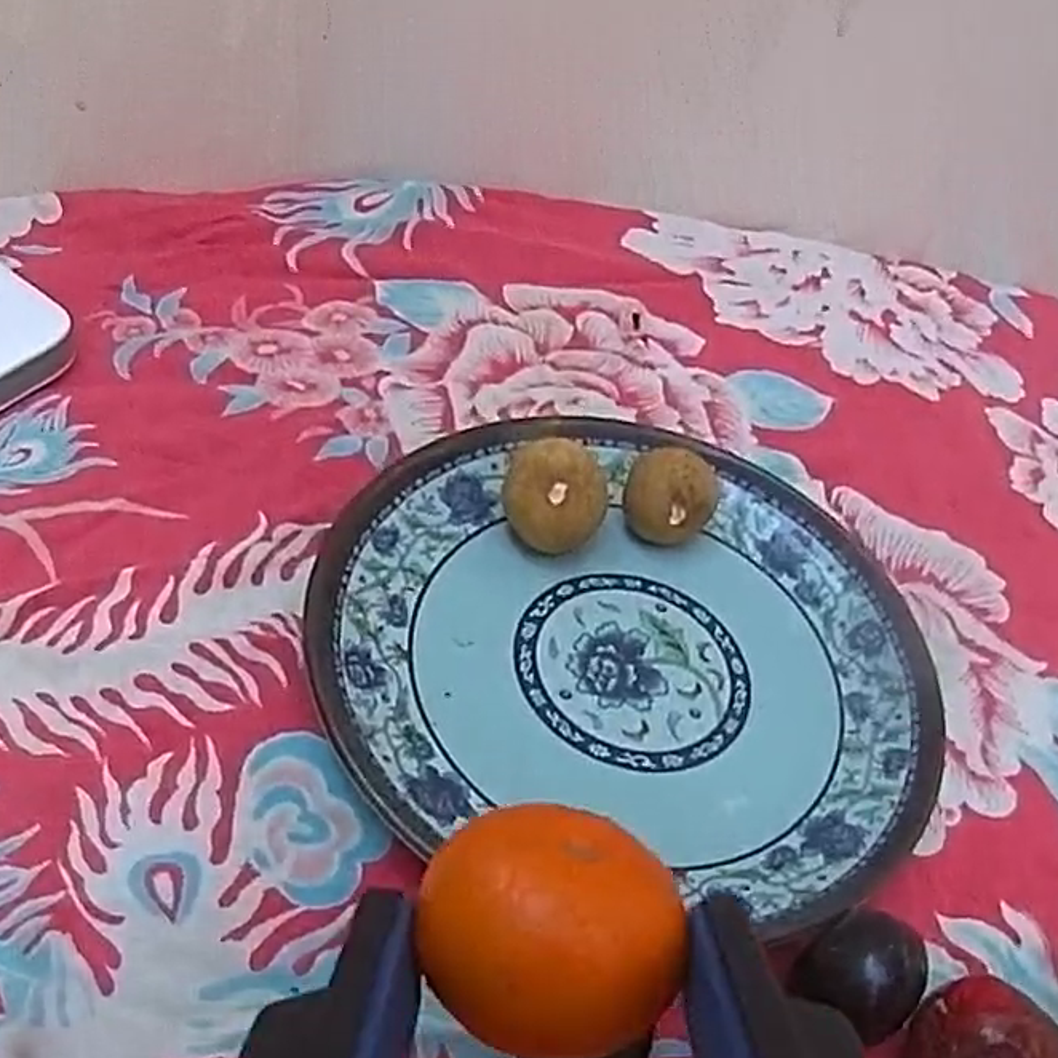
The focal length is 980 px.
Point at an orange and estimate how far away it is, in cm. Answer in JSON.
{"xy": [552, 935], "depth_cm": 10.8}
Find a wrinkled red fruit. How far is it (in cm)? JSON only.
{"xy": [978, 1044], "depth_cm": 16.1}
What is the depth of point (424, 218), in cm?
33.2
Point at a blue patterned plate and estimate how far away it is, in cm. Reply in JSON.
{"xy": [739, 691], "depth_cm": 22.9}
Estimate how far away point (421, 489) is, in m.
0.238
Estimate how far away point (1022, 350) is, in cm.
39.0
